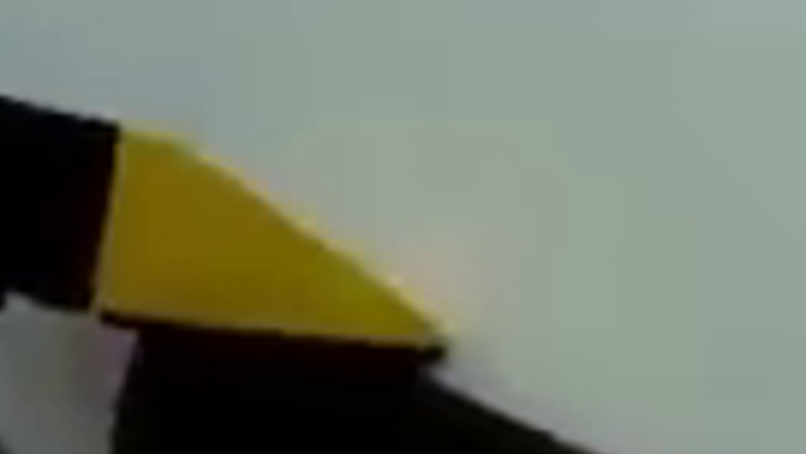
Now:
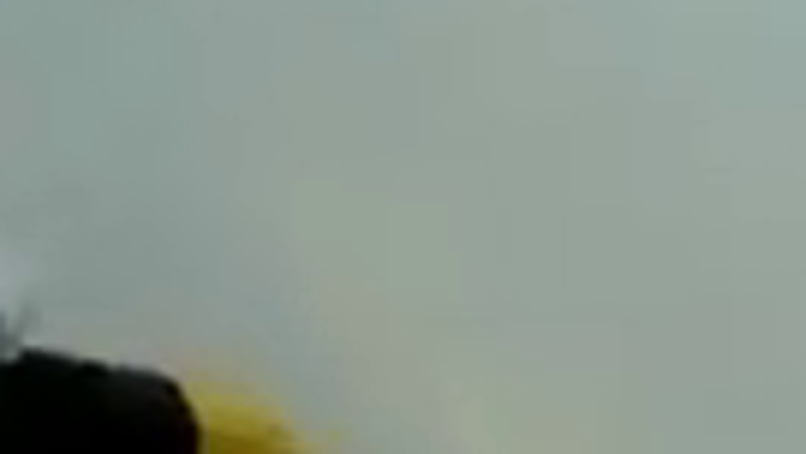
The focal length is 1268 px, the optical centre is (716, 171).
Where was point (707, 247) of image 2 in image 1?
[626, 13]
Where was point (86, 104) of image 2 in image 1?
out of view
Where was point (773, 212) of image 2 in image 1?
out of view
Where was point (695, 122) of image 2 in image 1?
out of view
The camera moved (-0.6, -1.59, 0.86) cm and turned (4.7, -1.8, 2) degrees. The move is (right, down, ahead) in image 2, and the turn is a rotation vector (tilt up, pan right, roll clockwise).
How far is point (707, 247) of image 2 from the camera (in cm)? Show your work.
Same point in image 1: (626, 13)
Lens distortion: small
Corrected for the turn = (626, 13) rotated by (-4.7, 1.8, -2) degrees = (663, 120)
Shift in y = 120 - 247 = -127 px
Pixels from centre = 120 - 171 = -51 px
Depth = (focal length * move down - pixels from centre * move ahead) / shift = (1268 * (-1.59) - (-51) * 0.86) / (-127) = (-2016.12 - (-43.86)) / (-127) = -1972.26 / (-127) = 15.5 cm
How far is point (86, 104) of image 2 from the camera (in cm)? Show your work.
Same point in image 1: out of view, so can't triangulate
Depth by eye ~ 20.8 cm
